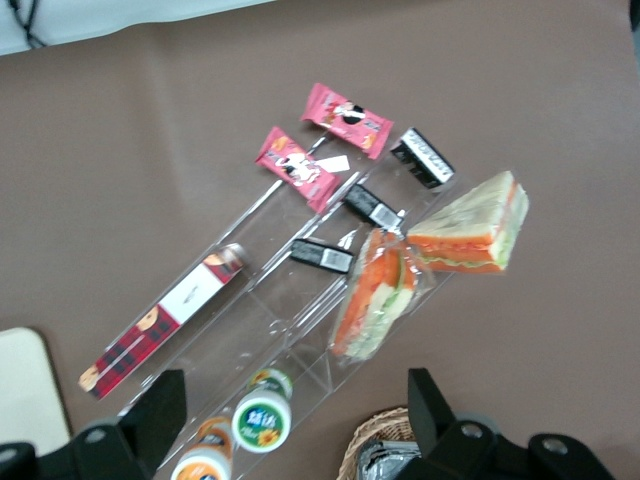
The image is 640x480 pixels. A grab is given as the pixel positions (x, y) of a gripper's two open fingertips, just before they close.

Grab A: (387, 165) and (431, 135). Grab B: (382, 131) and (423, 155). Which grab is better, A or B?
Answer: A

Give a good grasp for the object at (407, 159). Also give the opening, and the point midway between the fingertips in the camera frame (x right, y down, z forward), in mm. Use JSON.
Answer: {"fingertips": [[405, 128], [443, 186]], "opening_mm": 87, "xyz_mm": [126, -104, 483]}

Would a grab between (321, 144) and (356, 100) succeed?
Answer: Yes

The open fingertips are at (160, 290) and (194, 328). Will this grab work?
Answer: Yes

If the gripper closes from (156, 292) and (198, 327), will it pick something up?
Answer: Yes

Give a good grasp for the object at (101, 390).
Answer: [[148, 305], [181, 339]]

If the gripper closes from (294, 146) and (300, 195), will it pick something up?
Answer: No

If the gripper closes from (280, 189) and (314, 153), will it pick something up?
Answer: Yes

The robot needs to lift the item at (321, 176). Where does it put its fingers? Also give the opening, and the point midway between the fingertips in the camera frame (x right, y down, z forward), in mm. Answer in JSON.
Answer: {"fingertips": [[283, 189], [313, 152]], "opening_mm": 68, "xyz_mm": [-38, -100, 557]}

